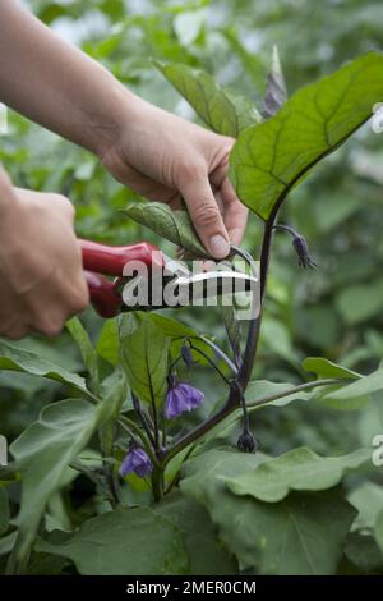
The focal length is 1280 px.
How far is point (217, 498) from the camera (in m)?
0.859
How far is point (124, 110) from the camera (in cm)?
109.2
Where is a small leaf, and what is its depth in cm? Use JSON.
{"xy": [124, 545], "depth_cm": 88.6}
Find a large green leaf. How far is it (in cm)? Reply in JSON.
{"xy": [52, 458], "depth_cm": 84.1}
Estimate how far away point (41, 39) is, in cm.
108.1
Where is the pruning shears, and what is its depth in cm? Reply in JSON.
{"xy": [150, 279], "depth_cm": 93.1}
